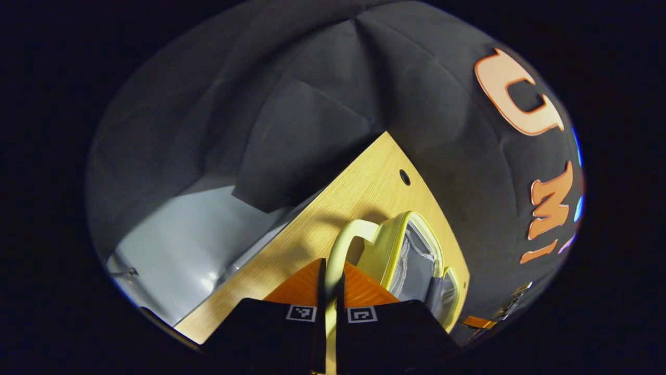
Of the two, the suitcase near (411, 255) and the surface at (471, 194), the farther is the surface at (471, 194).
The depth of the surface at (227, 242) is 71 cm.
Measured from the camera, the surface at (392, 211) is 33 cm away.
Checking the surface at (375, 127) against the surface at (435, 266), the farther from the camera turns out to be the surface at (375, 127).
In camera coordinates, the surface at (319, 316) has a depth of 6 cm.
